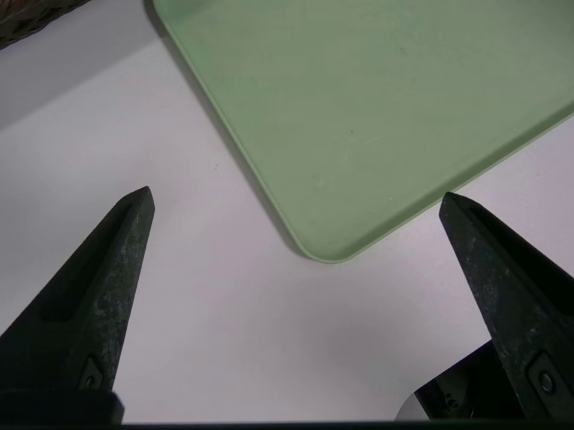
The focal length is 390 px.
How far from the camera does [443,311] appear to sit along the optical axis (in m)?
0.347

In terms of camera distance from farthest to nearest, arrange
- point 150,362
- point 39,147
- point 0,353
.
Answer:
point 150,362
point 39,147
point 0,353

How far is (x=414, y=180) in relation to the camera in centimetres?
33.3

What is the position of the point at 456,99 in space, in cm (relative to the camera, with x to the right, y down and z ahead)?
(14.4, -9.8, 33.4)

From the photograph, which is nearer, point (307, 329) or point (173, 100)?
point (173, 100)

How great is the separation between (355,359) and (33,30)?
36.4 cm

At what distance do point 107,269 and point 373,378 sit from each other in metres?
0.311

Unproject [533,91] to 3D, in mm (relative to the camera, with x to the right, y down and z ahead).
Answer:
(215, -108, 345)

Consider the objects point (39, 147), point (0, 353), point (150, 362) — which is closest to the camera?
point (0, 353)

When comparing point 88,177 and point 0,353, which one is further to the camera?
point 88,177

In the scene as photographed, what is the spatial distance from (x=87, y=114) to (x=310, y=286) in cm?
22.4

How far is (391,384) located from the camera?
1.128ft

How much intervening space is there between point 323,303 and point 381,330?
2.30 inches

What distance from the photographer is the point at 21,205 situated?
28.4cm

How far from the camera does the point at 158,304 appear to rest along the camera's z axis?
30.6 centimetres

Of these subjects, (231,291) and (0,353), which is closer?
(0,353)

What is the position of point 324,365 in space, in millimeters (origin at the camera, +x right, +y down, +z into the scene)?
(32, 130, 332)

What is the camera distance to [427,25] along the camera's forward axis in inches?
12.83

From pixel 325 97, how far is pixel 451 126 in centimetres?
11.2

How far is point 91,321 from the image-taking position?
0.246 ft

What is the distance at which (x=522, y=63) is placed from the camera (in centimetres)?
34.2

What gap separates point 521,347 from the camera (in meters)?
0.089

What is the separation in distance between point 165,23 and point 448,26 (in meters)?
0.231
